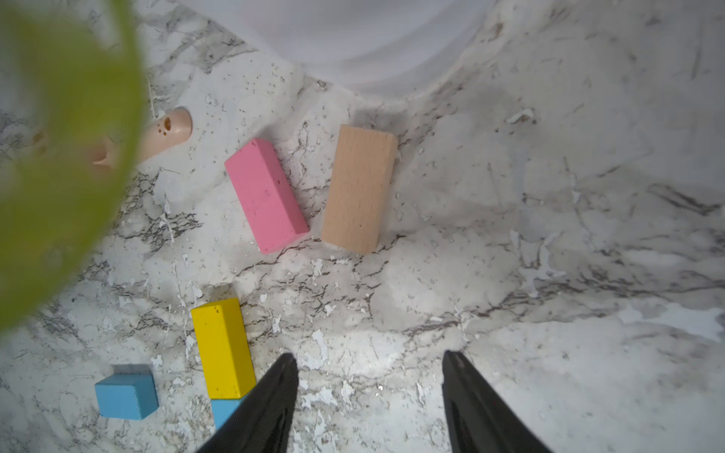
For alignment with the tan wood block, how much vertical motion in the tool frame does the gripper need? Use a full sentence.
In the gripper frame, the tan wood block's up/down displacement from the approach line is 4.5 cm up.

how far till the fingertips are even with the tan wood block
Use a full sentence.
To be level with the tan wood block, the gripper must still advance 6.4 cm.

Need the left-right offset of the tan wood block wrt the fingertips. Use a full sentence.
Relative to the jaws, the side-to-side position of the tan wood block is 0.3 cm left.

